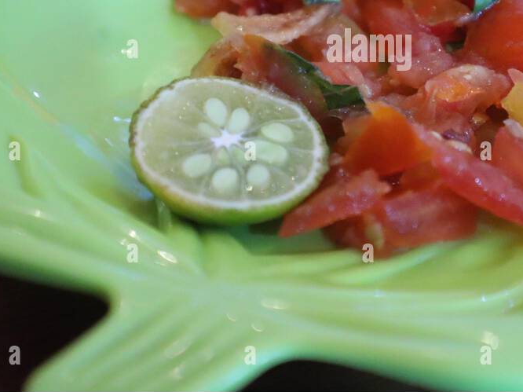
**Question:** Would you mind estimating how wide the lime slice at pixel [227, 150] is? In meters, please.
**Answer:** 0.033 meters

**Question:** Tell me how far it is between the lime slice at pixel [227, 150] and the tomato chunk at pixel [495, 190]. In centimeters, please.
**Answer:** 4.5 centimeters

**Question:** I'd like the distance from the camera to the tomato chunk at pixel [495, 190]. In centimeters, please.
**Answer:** 19.3 centimeters

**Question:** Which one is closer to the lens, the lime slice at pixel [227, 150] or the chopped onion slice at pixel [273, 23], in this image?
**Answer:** the lime slice

